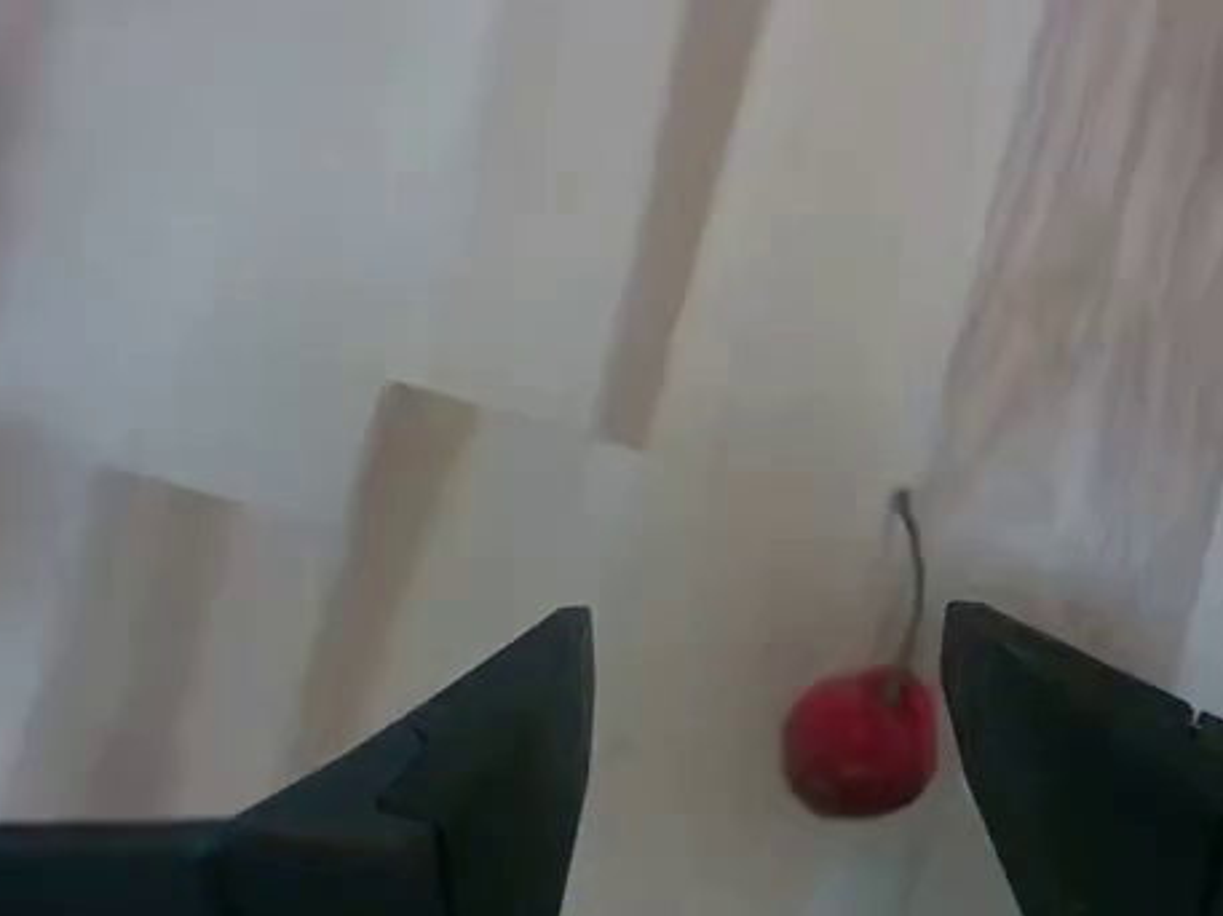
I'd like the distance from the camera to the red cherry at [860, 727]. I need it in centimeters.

12.5 centimeters.

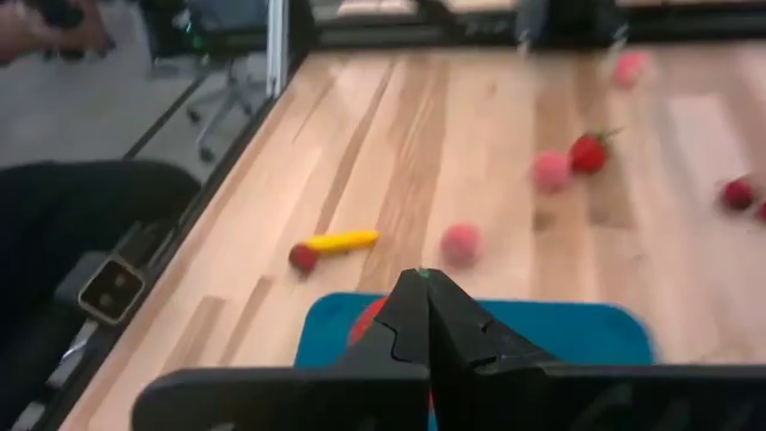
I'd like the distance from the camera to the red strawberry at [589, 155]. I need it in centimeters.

34.1 centimeters.

